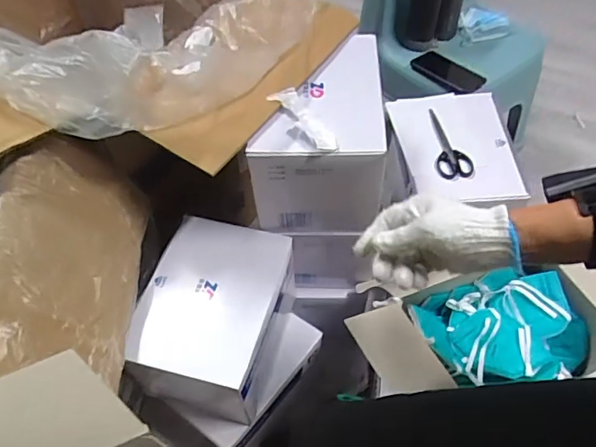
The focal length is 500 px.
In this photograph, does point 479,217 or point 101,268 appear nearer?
point 479,217

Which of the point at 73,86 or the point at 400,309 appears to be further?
the point at 400,309

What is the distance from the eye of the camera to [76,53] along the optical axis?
63.2cm

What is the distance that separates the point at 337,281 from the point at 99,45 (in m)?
0.576

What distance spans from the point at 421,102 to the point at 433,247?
0.612 meters

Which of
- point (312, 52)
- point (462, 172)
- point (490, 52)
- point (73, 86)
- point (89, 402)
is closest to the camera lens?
point (89, 402)

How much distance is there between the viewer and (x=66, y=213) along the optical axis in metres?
0.673

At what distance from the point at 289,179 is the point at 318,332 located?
330 mm

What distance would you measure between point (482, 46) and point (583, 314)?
0.768 metres

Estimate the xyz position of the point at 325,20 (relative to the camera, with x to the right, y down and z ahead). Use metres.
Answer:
(0.048, -0.334, 0.858)

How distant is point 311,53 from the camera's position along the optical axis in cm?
80.6

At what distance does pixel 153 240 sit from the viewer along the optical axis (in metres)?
0.867

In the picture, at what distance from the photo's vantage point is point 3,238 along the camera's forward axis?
58.7 cm

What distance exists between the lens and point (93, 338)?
0.627m

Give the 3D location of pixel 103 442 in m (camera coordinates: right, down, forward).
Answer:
(-0.176, 0.200, 0.438)

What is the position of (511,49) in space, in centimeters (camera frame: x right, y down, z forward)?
(52.7, -42.1, 124.4)

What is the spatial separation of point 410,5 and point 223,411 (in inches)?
38.64

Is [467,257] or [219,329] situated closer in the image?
[467,257]

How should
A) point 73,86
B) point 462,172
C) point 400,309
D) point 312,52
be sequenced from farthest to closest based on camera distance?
1. point 462,172
2. point 312,52
3. point 400,309
4. point 73,86

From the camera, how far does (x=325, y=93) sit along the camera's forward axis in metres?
0.785

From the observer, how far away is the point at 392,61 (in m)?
1.175

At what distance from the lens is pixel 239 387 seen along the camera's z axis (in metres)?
0.669

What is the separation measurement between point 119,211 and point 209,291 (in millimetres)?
180
